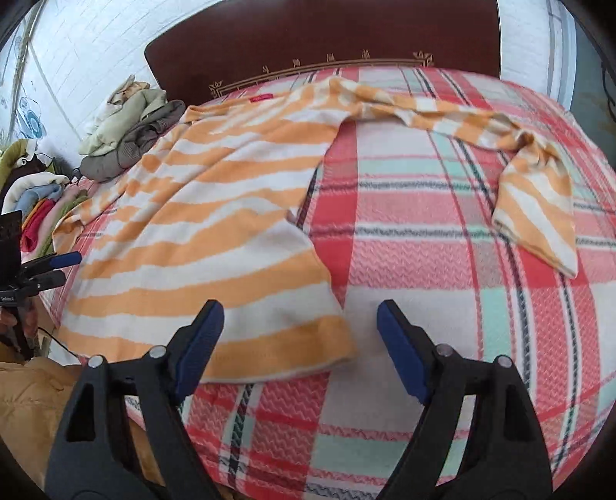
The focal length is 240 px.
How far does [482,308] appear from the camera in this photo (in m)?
0.103

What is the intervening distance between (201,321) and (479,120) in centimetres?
32.2

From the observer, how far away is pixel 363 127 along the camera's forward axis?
0.239 m

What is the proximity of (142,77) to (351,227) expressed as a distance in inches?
30.26

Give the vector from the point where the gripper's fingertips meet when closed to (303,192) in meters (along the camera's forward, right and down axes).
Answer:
(0.068, 0.003, -0.078)

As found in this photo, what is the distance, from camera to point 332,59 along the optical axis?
1.263 feet

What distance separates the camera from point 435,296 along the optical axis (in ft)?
0.387

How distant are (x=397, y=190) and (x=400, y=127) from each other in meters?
0.108

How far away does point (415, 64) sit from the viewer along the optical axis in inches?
13.35

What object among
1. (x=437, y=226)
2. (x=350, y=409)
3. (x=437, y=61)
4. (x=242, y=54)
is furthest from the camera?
(x=242, y=54)

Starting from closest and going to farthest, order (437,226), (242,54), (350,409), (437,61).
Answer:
(350,409), (437,226), (437,61), (242,54)

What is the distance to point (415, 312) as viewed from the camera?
11.7 centimetres

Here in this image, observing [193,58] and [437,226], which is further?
[193,58]

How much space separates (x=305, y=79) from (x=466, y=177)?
379 mm

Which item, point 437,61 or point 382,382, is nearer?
point 382,382

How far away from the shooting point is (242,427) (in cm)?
10.1

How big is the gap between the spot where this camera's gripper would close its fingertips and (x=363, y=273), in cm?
4.4

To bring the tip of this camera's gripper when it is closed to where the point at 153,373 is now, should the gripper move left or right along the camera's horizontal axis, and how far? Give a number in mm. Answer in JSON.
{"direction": "left", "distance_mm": 48}

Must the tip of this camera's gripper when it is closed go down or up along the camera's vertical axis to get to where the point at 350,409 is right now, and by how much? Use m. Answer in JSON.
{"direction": "down", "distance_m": 0.048}

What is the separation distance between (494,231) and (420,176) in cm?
7.9

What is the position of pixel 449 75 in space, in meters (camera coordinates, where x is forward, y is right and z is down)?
(0.303, 0.293, -0.326)

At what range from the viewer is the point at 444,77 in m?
0.299

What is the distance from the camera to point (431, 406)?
0.047 metres

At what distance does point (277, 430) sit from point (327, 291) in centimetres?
8.7

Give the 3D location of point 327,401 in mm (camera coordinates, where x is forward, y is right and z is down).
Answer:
(101, 14, 82)

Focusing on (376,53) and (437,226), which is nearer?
(437,226)

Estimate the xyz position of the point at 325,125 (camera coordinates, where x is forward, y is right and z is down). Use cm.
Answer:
(23.3, 2.9, -12.7)
